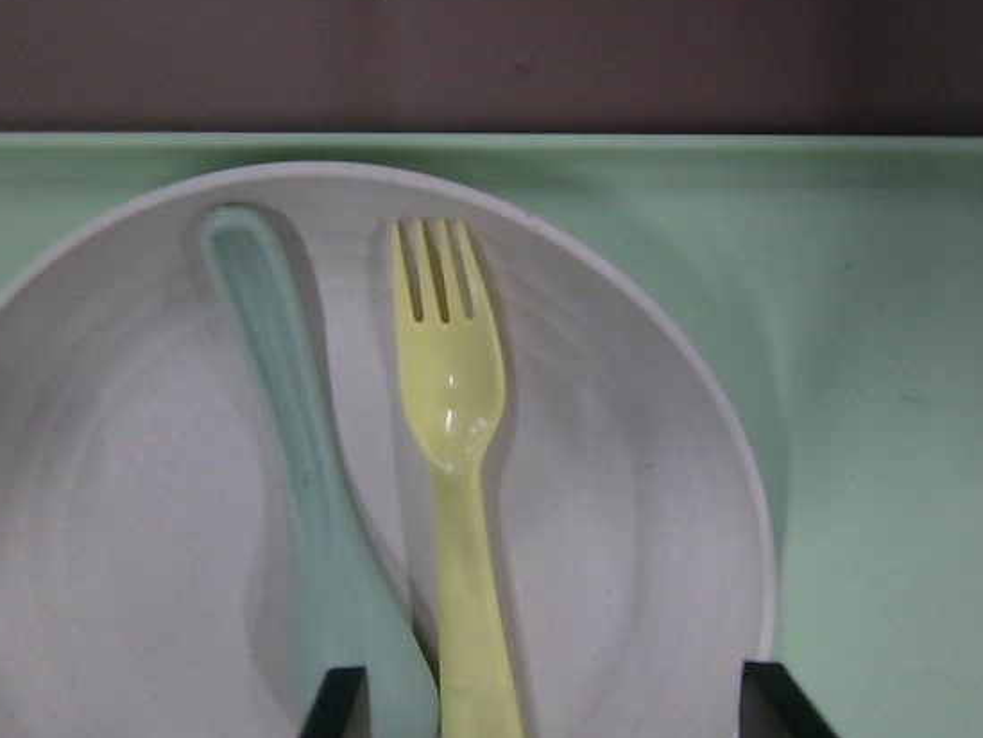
For the longest reach from an image edge to the plate near (102,556), should the arm enter from the right or left edge?
Answer: right
Is a left pan the correct fix for the plate near (102,556) being off-centre?
Answer: yes
